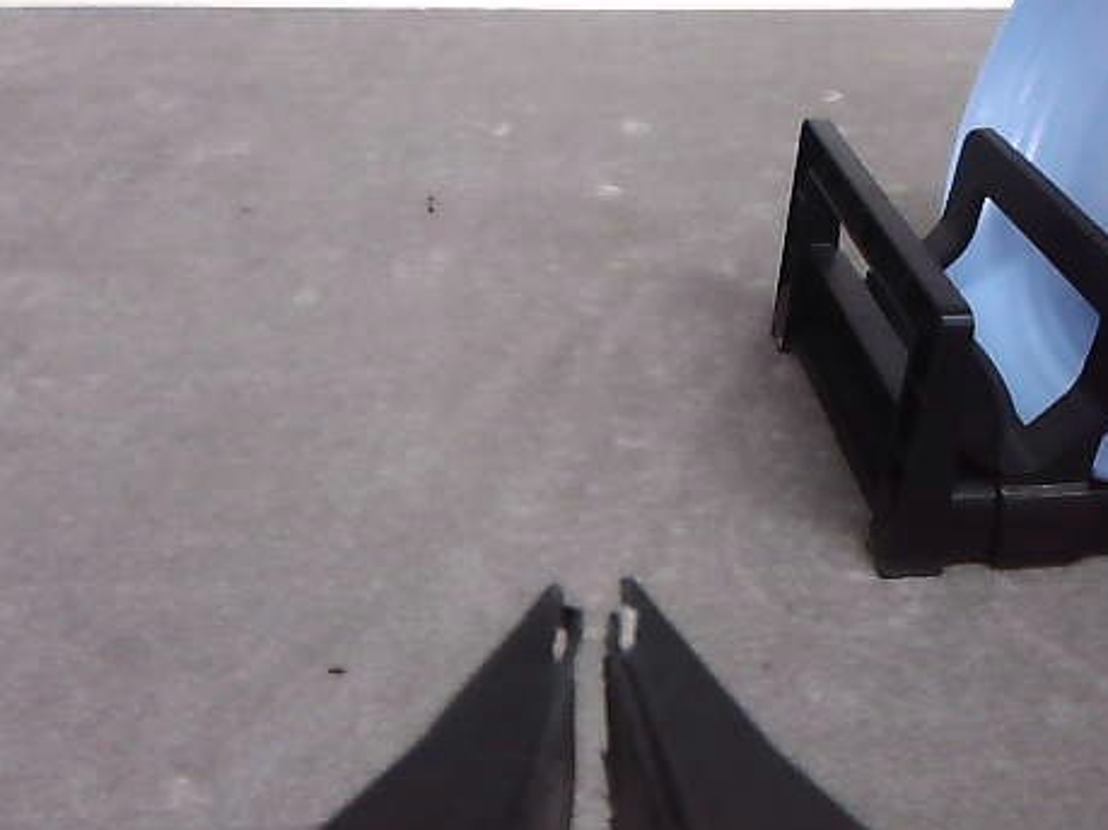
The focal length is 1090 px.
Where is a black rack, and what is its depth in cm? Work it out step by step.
Position in the image: (971, 486)
Endpoints: (1037, 169), (1064, 563)
Span in the image = sqrt((1064 - 1037)^2 + (563 - 169)^2) = 395 px
Actual span ≈ 10.8 cm
Distance = focal length * actual span / span in the image = 1090 * 10.8 / 395 = 29.8 cm
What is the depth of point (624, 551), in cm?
29.3
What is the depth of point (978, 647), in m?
0.267
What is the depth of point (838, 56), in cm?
62.5
